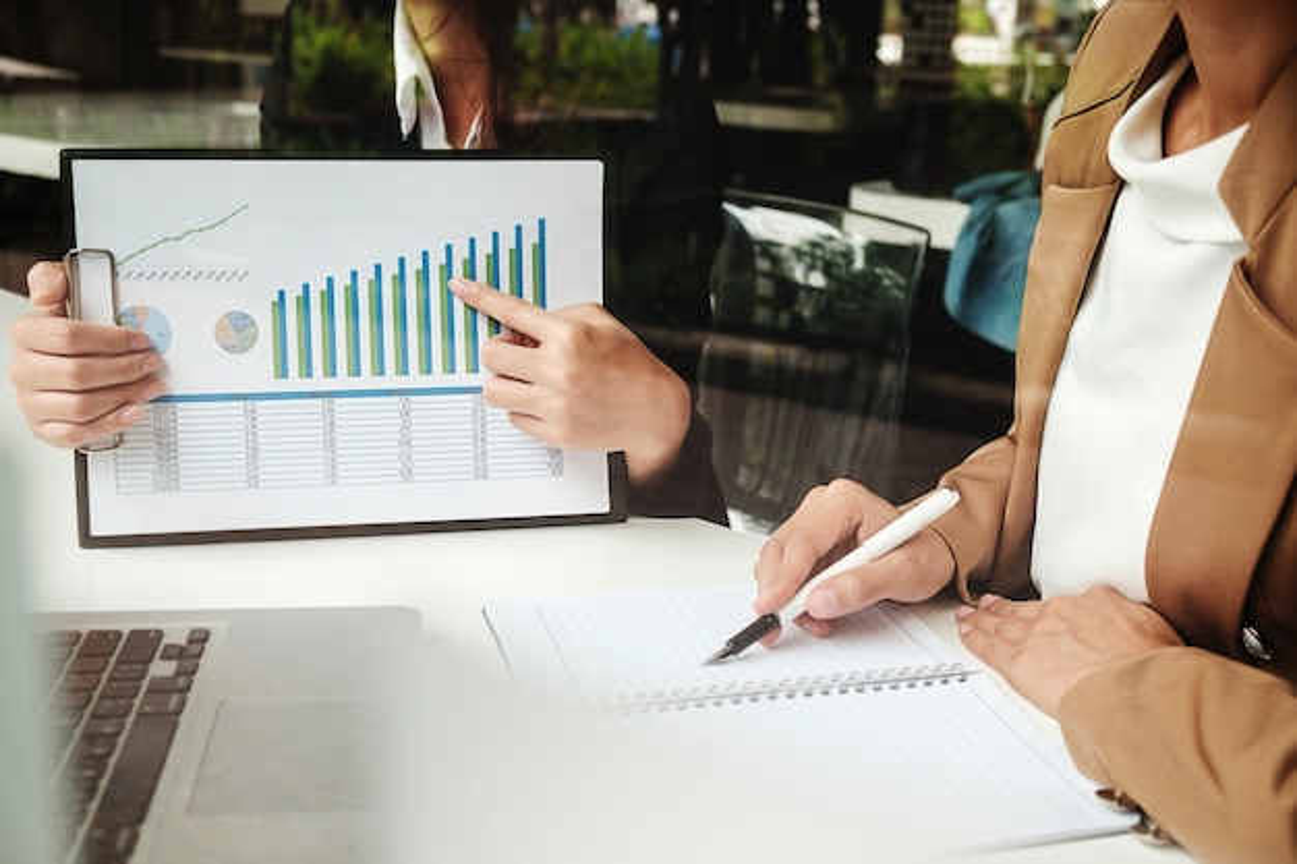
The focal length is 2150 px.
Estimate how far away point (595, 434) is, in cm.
97.9
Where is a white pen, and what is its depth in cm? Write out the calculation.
Location: (844, 564)
Opposite edges: (703, 664), (956, 492)
Span in the image = sqrt((956 - 703)**2 + (664 - 492)**2) = 306 px
Real span ~ 13.0 cm
Depth = focal length * real span / span in the image = 2150 * 13.0 / 306 = 91.3 cm
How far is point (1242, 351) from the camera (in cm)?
83.0
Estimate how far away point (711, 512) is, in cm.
100.8
